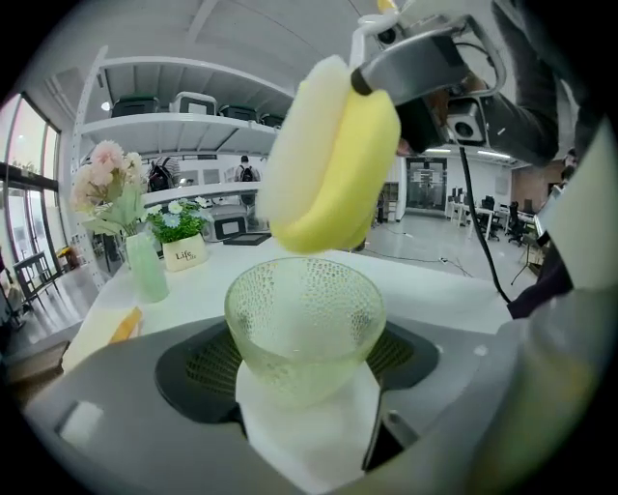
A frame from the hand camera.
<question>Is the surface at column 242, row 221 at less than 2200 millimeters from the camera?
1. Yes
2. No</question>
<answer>1</answer>
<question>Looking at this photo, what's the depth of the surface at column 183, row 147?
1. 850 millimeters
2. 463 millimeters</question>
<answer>1</answer>
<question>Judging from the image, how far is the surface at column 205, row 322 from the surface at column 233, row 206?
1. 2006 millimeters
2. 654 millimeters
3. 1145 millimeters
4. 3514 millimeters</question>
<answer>3</answer>
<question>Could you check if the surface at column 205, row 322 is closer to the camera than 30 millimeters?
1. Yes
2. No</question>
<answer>2</answer>
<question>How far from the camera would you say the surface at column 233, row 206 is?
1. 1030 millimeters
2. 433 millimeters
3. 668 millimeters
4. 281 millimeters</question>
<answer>1</answer>
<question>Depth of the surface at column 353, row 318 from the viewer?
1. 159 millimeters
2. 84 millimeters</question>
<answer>2</answer>
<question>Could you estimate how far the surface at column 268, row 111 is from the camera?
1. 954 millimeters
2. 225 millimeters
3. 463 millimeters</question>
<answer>1</answer>
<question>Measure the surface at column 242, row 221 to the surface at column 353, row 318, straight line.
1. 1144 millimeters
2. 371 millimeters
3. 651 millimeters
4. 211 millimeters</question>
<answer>1</answer>
